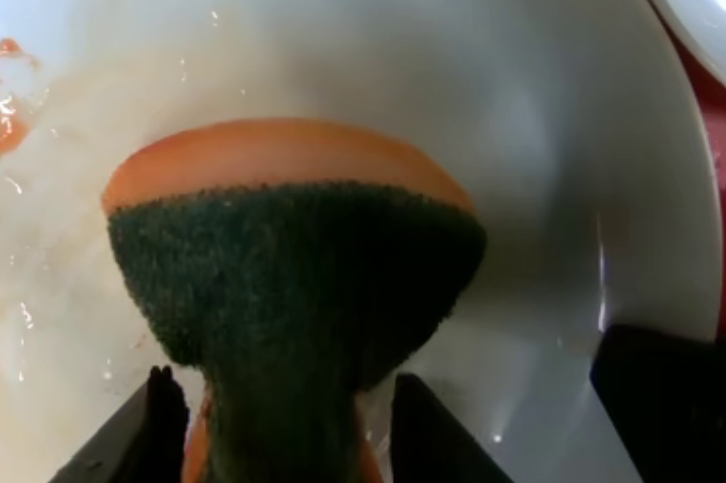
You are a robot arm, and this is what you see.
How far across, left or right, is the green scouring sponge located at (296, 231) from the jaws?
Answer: right 0.1 in
